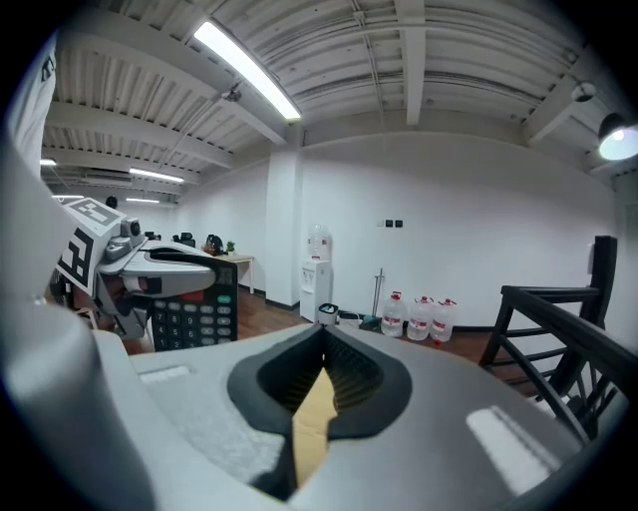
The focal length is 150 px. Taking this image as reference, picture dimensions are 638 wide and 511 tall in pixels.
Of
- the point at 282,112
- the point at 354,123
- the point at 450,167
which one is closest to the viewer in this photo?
the point at 282,112

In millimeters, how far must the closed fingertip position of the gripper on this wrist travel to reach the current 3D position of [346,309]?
2042

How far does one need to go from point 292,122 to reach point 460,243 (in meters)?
2.79

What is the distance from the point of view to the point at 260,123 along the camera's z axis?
1.46 m

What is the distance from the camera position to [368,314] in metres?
1.86

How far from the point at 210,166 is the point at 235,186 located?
51.02 inches

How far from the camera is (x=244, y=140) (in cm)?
216.7

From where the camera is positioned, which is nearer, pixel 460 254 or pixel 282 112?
pixel 282 112

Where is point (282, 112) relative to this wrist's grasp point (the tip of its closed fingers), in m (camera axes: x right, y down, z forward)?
(-0.351, -1.348, 0.993)

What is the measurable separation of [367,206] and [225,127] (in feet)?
8.10

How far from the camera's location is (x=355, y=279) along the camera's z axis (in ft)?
6.24

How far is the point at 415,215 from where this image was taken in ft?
5.19

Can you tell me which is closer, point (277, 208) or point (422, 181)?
point (422, 181)

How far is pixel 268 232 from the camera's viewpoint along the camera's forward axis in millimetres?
2153

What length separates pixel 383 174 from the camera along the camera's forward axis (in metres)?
1.67

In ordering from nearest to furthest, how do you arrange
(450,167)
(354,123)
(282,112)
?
1. (282,112)
2. (450,167)
3. (354,123)

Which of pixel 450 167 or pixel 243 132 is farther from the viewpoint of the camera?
pixel 243 132

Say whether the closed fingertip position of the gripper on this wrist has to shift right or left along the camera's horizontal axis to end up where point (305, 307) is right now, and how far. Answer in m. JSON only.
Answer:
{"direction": "left", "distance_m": 0.194}

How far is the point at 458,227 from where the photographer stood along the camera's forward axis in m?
1.39

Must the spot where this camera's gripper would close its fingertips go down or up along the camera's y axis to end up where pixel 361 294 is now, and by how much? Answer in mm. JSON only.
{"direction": "down", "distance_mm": 526}

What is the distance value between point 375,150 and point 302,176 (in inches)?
41.86

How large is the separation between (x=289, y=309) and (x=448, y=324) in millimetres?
2061

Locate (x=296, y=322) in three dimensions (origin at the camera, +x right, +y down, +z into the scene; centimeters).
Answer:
(-30.8, 91.9, 179.4)

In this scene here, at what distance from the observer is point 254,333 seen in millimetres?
1475

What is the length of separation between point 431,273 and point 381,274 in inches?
23.85

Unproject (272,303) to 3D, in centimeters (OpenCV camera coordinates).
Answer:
(-74.6, 82.7, 220.4)

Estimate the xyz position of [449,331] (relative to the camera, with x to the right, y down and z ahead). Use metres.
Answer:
(1.483, 0.942, 1.308)
